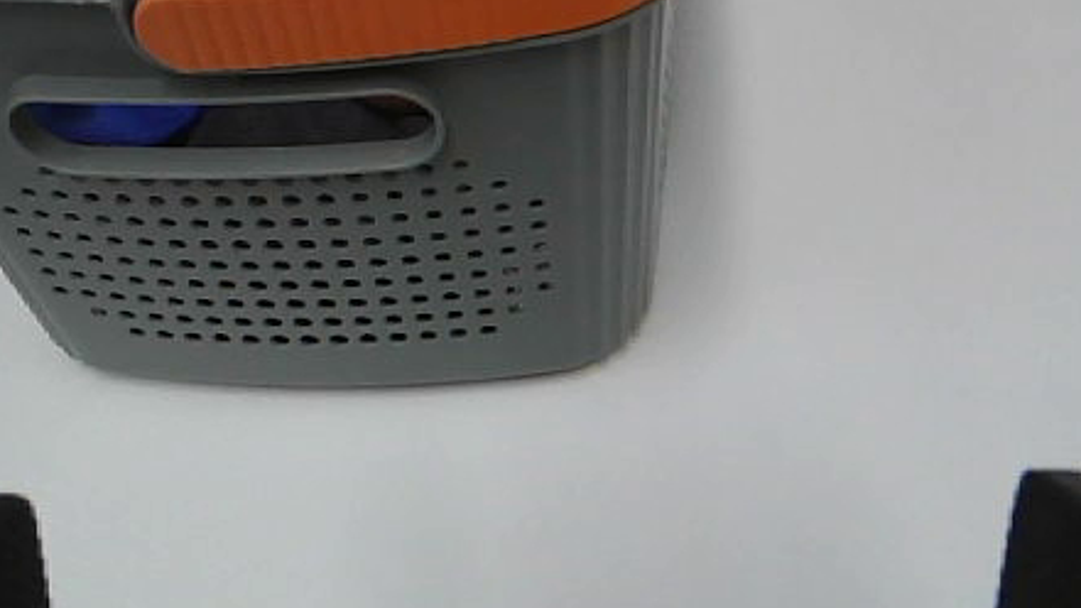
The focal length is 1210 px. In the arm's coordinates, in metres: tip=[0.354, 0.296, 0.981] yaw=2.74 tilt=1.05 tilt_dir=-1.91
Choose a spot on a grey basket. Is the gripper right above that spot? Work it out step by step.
Grey basket: at (329, 243)
Going straight down, the gripper lands: below the picture
Offset right in the picture ≈ -0.069 m
Offset up in the picture ≈ 0.178 m
Picture right, in the arm's axes = (cos(yaw), sin(yaw)) = (cos(2.74), sin(2.74)) = (-0.920, 0.391)
Picture up, in the arm's axes = (-sin(yaw), cos(yaw)) = (-0.391, -0.920)
Move = offset right × picture right + offset up × picture up = -0.069 × (-0.920, 0.391) + 0.178 × (-0.391, -0.920) = (-0.006, -0.191) m
Target = tip + move = (0.354, 0.296) + (-0.006, -0.191) = (0.348, 0.105) m
Distance to move = √((-0.006)² + (-0.191)²) = 0.191 m
Lined up (within 0.02 m)? 0.191 ≥ 0.02, so no
